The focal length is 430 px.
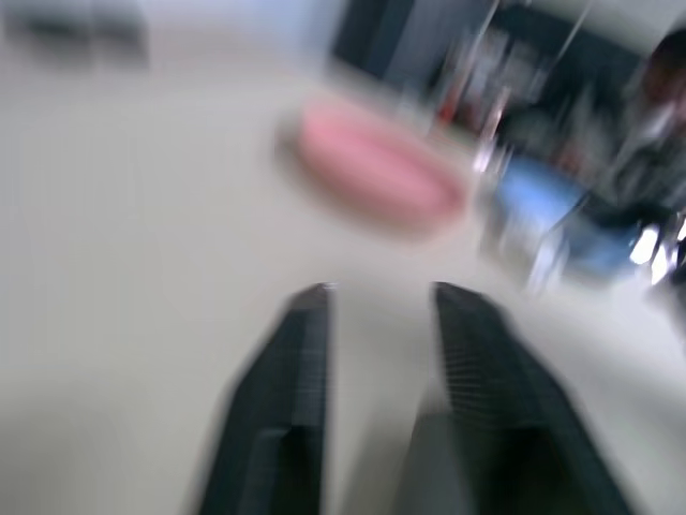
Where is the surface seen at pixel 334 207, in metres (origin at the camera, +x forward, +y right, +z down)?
(0.370, -0.010, -0.045)

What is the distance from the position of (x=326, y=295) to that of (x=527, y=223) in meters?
0.379

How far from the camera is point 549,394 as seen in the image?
0.063m

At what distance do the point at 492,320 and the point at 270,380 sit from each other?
1.61 inches

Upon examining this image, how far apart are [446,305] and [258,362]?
0.132ft

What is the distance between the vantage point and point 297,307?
0.269 ft

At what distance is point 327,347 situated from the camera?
78 millimetres

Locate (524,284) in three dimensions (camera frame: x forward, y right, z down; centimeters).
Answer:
(38.6, 16.4, 2.4)

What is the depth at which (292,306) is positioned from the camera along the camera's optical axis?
83 mm

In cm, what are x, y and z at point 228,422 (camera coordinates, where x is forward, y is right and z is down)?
(6.1, -1.7, 2.4)

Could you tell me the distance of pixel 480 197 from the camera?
1.702 ft

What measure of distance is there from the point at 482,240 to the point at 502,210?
0.096 metres

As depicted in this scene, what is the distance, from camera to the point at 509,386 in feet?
0.208

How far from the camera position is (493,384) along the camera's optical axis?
0.216ft

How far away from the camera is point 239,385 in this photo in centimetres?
6.8

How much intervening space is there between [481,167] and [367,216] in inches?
12.46

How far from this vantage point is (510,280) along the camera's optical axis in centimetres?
38.5
